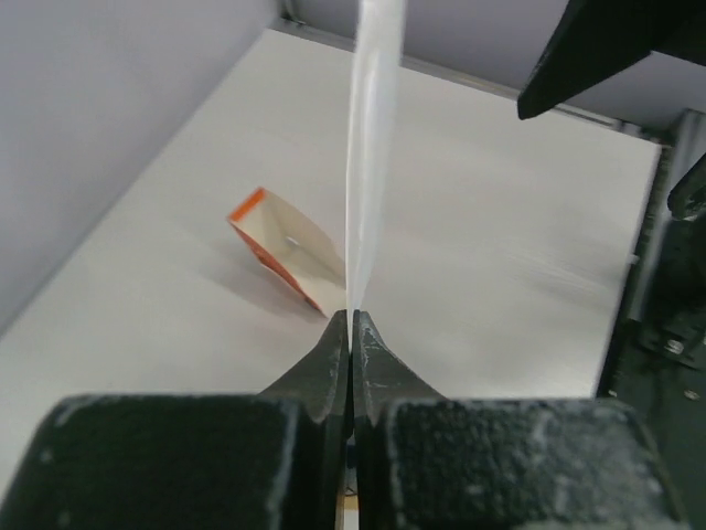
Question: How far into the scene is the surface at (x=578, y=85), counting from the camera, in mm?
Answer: Depth: 214 mm.

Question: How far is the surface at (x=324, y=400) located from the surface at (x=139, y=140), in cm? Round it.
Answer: It's about 70 cm.

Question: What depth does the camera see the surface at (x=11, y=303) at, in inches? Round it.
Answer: Its depth is about 23 in.

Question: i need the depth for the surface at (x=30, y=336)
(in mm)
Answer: It's roughly 563 mm from the lens.

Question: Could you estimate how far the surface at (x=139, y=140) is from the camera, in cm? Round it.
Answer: The surface at (x=139, y=140) sits about 66 cm away.

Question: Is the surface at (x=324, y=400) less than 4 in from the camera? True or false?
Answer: True

